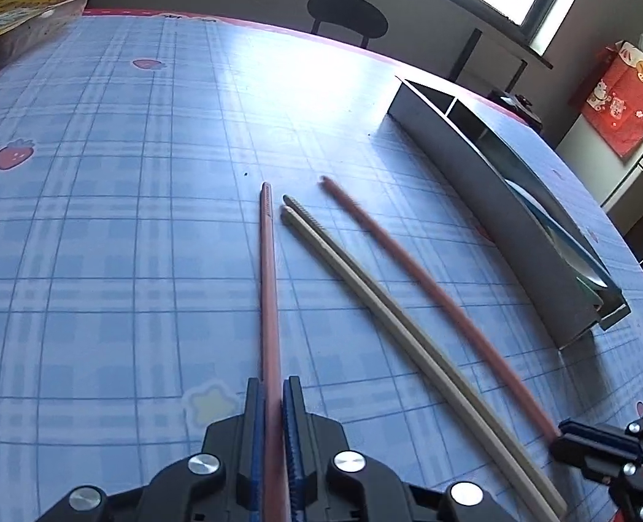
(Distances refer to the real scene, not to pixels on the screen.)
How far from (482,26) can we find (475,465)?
166.2cm

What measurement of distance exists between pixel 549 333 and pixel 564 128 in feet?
7.251

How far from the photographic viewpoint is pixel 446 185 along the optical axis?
298 mm

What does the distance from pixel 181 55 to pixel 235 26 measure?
6.59 inches

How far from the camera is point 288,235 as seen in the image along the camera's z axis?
186mm

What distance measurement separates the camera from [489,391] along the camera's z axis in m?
0.171

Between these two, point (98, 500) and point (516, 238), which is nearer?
point (98, 500)

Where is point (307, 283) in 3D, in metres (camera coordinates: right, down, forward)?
(-0.006, 0.010, 0.170)

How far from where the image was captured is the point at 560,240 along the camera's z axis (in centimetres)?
26.3

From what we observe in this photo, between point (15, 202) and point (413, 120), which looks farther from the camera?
point (413, 120)

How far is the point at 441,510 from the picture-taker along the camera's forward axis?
0.212 feet

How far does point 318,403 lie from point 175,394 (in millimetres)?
52

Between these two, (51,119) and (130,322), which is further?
(51,119)

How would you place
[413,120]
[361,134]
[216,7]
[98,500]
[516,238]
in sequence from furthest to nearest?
[216,7], [413,120], [361,134], [516,238], [98,500]

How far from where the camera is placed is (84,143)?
178 millimetres

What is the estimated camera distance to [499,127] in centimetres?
54.7

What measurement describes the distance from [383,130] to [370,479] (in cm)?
30.3

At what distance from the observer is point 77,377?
10.3cm

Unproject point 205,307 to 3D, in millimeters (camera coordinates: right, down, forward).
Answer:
(-45, 18, 141)

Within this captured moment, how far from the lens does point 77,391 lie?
0.100 m

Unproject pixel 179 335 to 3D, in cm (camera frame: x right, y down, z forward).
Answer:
(-5.2, 2.7, 12.9)

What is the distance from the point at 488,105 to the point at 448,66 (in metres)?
0.924

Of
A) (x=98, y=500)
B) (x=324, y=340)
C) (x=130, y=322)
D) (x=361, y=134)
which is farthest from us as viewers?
(x=361, y=134)
